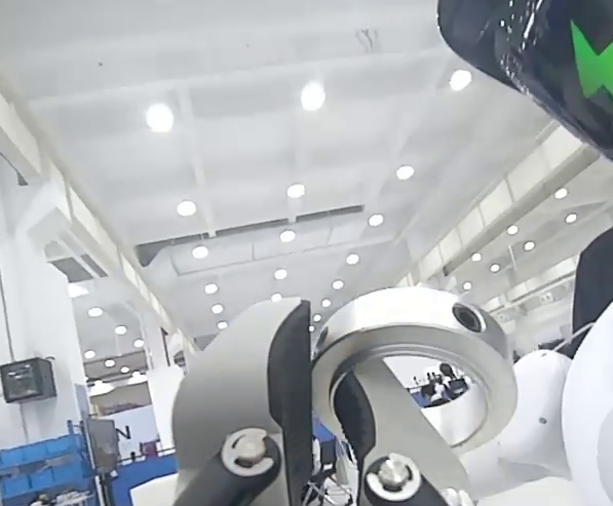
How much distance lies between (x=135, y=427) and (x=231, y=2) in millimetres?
6225

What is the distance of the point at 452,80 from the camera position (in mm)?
6186

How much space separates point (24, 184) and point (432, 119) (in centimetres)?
499.8

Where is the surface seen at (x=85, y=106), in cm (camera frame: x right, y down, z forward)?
(-232.2, -152.6, 552.5)

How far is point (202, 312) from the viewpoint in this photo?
29.390 ft

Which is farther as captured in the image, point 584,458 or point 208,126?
point 208,126

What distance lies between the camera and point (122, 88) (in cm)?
544.4

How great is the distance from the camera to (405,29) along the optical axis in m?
5.474

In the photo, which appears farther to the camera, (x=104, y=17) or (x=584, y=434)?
(x=104, y=17)

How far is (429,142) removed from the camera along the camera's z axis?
7110 mm

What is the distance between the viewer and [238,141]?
6411 mm

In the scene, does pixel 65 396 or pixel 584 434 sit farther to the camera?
pixel 65 396

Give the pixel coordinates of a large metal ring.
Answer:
(413,315)

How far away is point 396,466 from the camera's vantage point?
8.0cm

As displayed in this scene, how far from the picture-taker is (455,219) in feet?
29.045

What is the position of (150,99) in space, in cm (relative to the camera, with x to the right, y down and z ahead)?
(-166.5, -162.0, 563.1)

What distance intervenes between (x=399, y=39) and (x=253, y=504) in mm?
6007

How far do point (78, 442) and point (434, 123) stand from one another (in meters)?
6.118
